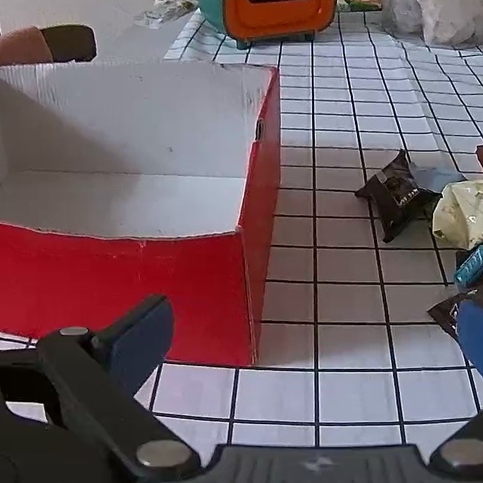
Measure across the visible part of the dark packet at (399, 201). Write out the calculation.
Actual size: about 4.8 cm
Edges: (375, 173), (413, 217)
Apparent size = sqrt((413 - 375)^2 + (217 - 173)^2) = 58 px
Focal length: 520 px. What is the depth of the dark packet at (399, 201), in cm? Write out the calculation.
Distance from the camera = focal length * actual size / apparent size = 520 * 4.8 / 58 = 43.0 cm
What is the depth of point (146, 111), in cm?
43.2
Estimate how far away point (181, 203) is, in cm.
43.0
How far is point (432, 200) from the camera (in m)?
0.399
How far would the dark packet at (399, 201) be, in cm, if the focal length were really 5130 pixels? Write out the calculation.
Distance from the camera = focal length * actual size / apparent size = 5130 * 4.8 / 58 = 424.6 cm
